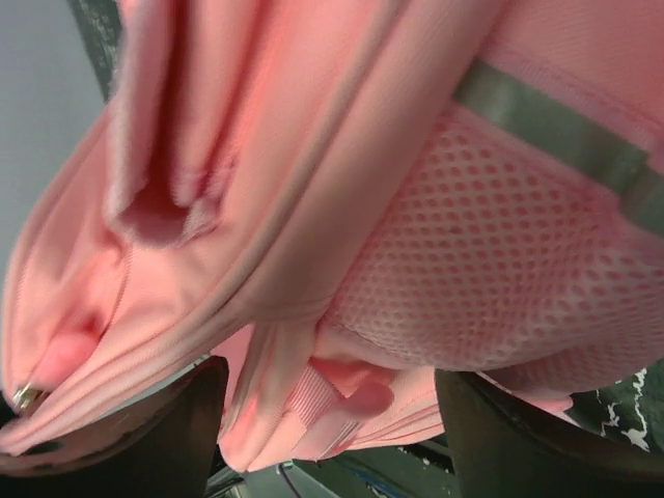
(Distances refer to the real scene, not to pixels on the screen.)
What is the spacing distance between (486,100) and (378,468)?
465mm

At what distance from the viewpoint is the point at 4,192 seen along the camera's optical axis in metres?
0.633

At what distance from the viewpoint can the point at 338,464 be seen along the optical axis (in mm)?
556

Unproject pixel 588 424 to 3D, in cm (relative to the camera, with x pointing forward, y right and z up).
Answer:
(22.5, 14.2, -9.6)

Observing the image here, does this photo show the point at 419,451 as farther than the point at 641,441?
Yes

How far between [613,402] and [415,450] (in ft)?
0.713

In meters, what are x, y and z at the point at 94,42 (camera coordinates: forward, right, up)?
(0.627, -0.377, 0.330)

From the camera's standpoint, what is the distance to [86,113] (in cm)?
67.4

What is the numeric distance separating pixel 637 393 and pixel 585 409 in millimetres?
33

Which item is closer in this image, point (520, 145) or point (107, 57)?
point (520, 145)

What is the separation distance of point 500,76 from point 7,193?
0.778 metres

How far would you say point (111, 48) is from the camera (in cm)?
58.0

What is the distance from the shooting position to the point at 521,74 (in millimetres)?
94

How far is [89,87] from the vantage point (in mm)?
675

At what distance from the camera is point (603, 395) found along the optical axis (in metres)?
0.213

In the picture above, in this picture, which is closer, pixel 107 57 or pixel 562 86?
pixel 562 86

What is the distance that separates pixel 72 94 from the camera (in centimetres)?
66.7

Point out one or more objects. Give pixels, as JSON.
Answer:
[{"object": "mesh pocket", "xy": [488, 270]}]
